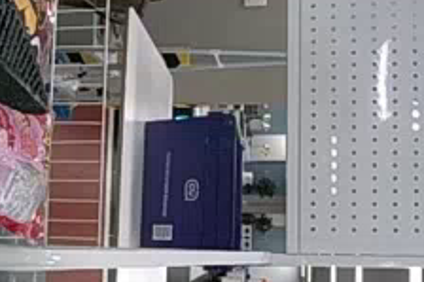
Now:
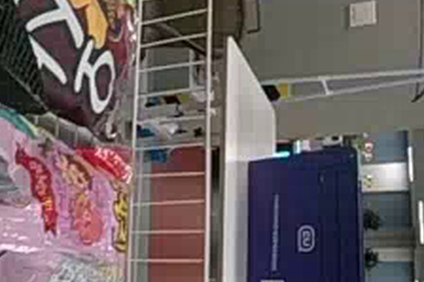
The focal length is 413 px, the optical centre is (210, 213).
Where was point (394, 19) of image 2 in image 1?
[281, 5]
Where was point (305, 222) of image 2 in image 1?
[192, 176]
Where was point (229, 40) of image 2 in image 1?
[131, 11]
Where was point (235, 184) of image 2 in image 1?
[133, 141]
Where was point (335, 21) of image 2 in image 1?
[231, 0]
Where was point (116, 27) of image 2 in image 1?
[42, 17]
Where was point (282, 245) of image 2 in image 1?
[172, 194]
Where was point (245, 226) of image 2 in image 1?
[140, 178]
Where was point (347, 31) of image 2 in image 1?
[241, 9]
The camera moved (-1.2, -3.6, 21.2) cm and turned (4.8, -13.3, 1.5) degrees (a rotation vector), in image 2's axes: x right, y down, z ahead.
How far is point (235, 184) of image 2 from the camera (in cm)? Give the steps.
Match in image 1: (133, 141)
Lens distortion: small
Without the rotation = (133, 141) rotated by (-4.8, 13.3, -1.5) degrees = (229, 178)
Shift in x = 229 - 235 = -6 px, too small to triangulate
Depth by eye ≈ 119.9 cm
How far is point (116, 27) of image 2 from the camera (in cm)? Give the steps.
Match in image 1: (42, 17)
Lens distortion: small
Without the rotation = (42, 17) rotated by (-4.8, 13.3, -1.5) degrees = (145, 71)
Shift in y = 71 - 27 = 44 px
Pixels from centre = 71 - 213 = -142 px
Depth = (focal length * move down - pixels from centre * move ahead) / shift = (413 * (-3.6) - (-142) * 21.2) / 44 = (-1486.8 - (-3010.4)) / 44 = 1523.6 / 44 = 34.6 cm
